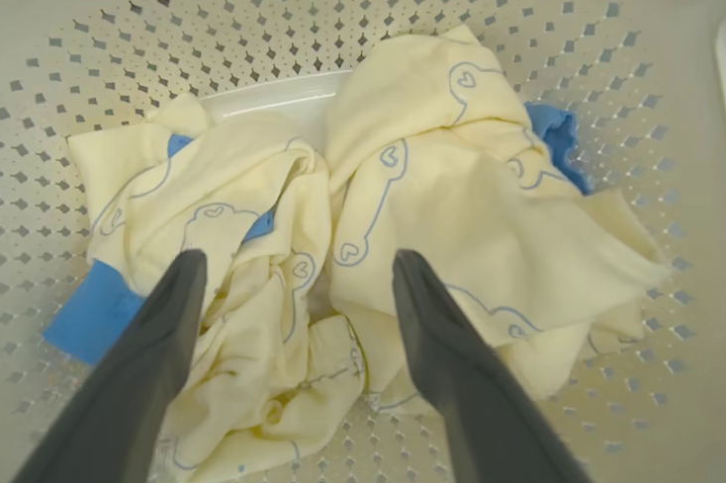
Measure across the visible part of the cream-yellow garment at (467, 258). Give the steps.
Real size ≈ 16.3 cm
Opposite edges: (346, 83), (558, 388)
Size in pixels = √((558 − 346)² + (388 − 83)²) = 371 px
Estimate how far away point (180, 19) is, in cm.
20.5
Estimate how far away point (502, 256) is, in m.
0.17
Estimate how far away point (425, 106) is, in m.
0.22
